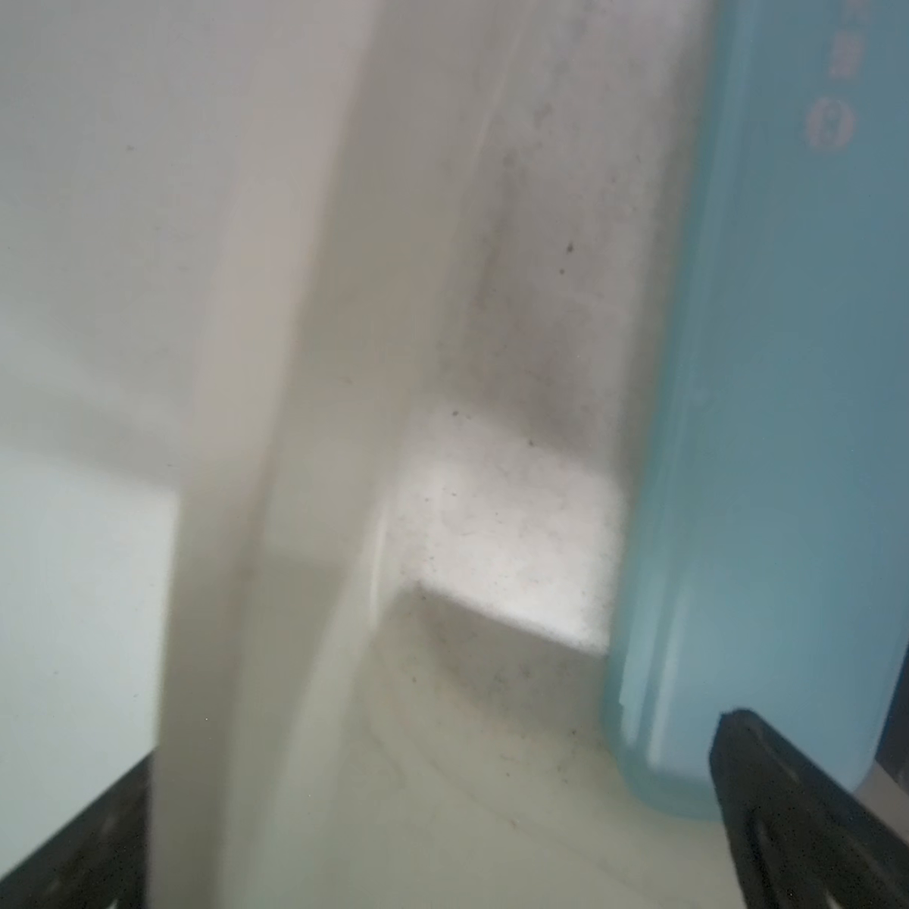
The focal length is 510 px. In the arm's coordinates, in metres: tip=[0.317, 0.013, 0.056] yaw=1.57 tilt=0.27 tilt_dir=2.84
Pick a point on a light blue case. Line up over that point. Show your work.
Light blue case: at (885, 111)
Going straight down, the gripper lands at: (462, 603)
Offset right in the picture ~ 0.097 m
Offset up in the picture ~ 0.115 m
Picture right, in the arm's axes = (cos(yaw), sin(yaw)) = (cos(1.57), sin(1.57)) = (0.001, 1.000)
Picture up, in the arm's axes = (-sin(yaw), cos(yaw)) = (-1.000, 0.001)
Move = offset right * picture right + offset up * picture up = 0.097 * (0.001, 1.000) + 0.115 * (-1.000, 0.001) = (-0.115, 0.097) m
Target = tip + move = (0.317, 0.013) + (-0.115, 0.097) = (0.202, 0.110) m
Length of the move = sqrt((-0.115)**2 + 0.097**2) = 0.150 m
Already lined up (within 0.02 m)? 0.150 >= 0.02, so no
